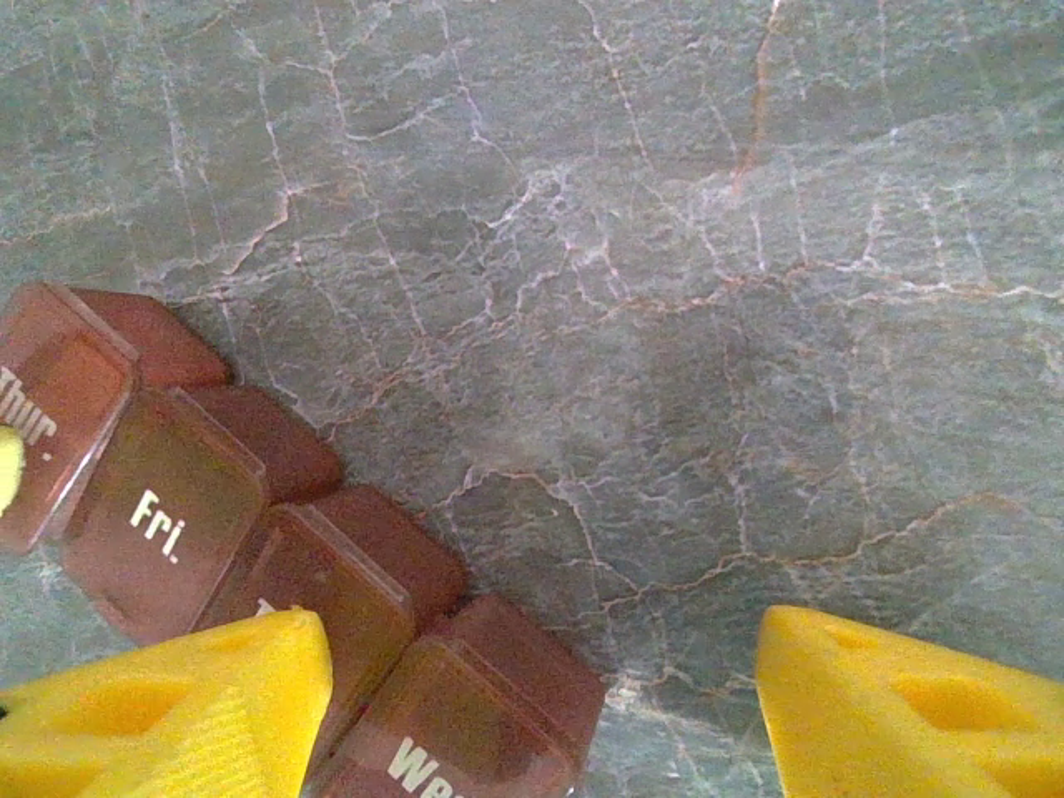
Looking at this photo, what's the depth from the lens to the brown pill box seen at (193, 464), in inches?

3.8 in

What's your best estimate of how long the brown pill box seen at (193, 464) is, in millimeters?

42 mm

